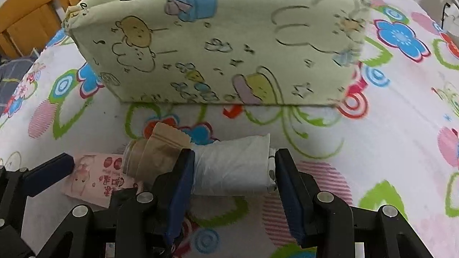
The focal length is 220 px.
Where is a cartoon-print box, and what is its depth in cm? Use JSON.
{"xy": [207, 39], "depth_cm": 12.3}
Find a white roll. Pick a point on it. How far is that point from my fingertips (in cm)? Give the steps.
Where the fingertips would meet: pixel (236, 160), depth ≈ 12.9 cm
White roll: pixel (239, 166), depth ≈ 10.7 cm
Ahead = object depth − fingertip depth = 10.7 − 12.9 = -2.2 cm
Right of the fingertips ≈ 0.1 cm
Down from the fingertips ≈ -0.3 cm
Total distance = √(ahead² + right² + down²) = √((-2.2)² + 0.1² + (-0.3)²) = 2.2 cm
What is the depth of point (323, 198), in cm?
7.3
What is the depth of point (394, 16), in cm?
24.6
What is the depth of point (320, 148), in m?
0.143
